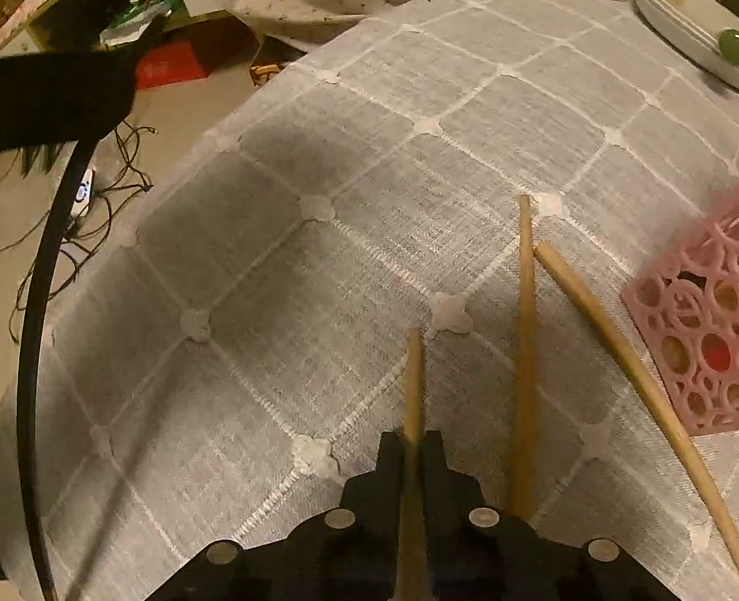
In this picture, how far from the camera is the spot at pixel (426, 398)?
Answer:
0.124 metres
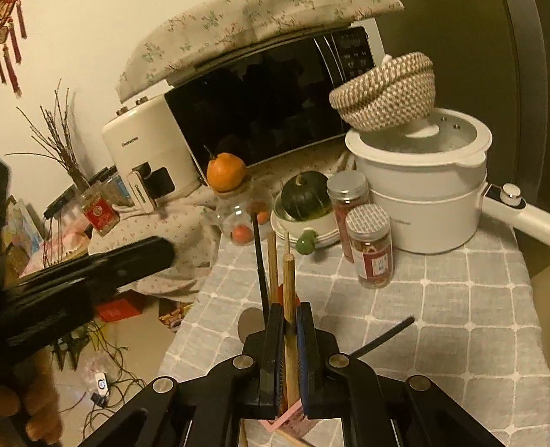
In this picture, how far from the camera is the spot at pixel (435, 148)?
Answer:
0.286 metres
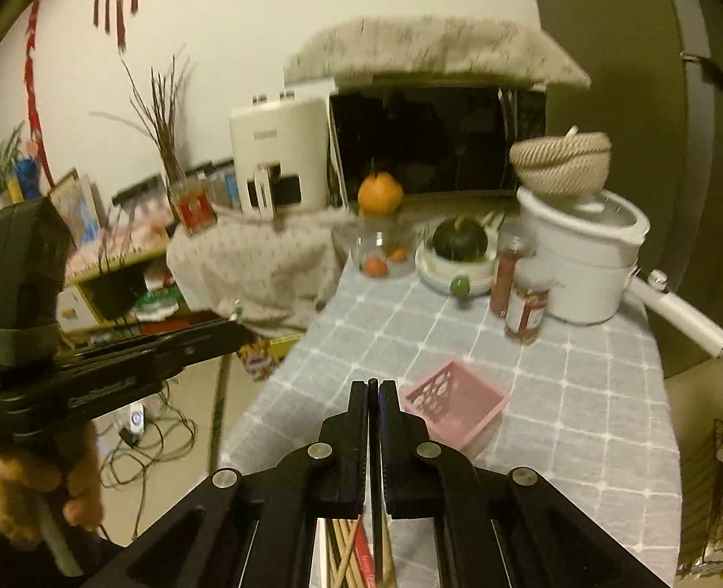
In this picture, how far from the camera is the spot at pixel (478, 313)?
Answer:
0.474 metres
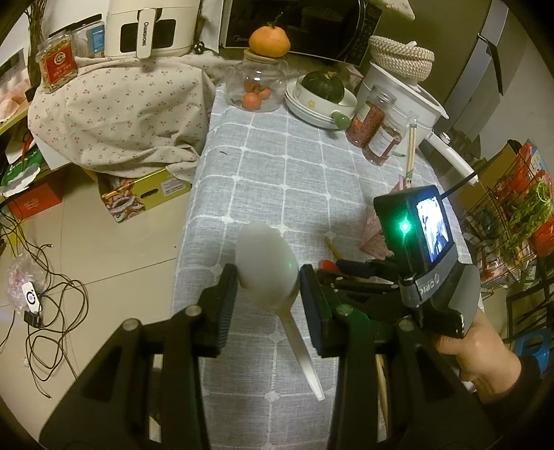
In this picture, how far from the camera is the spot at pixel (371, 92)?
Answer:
0.336 metres
